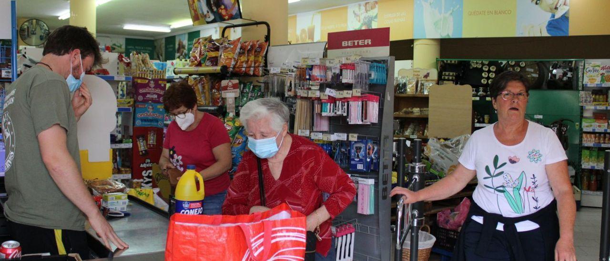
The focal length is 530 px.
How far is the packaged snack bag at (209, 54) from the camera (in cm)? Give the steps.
Endpoints: (213, 39), (208, 66)
Actual size ≈ 28.8 cm
Size in the image = sqrt((213 - 208)^2 + (66 - 39)^2) = 27 px
Distance from the camera = focal length * actual size / size in the image = 530 * 28.8 / 27 = 565.3 cm
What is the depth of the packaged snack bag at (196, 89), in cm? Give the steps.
Endpoints: (191, 77), (203, 105)
Actual size ≈ 32.1 cm
Size in the image = sqrt((203 - 191)^2 + (105 - 77)^2) = 30 px
Distance from the camera = focal length * actual size / size in the image = 530 * 32.1 / 30 = 567.1 cm
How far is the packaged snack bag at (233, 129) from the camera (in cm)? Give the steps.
Endpoints: (224, 118), (233, 140)
Actual size ≈ 22.3 cm
Size in the image = sqrt((233 - 224)^2 + (140 - 118)^2) = 24 px
Distance from the camera = focal length * actual size / size in the image = 530 * 22.3 / 24 = 492.5 cm
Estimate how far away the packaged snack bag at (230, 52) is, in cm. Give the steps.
Endpoints: (236, 38), (229, 70)
Actual size ≈ 32.5 cm
Size in the image = sqrt((236 - 229)^2 + (70 - 38)^2) = 33 px
Distance from the camera = focal length * actual size / size in the image = 530 * 32.5 / 33 = 522.0 cm
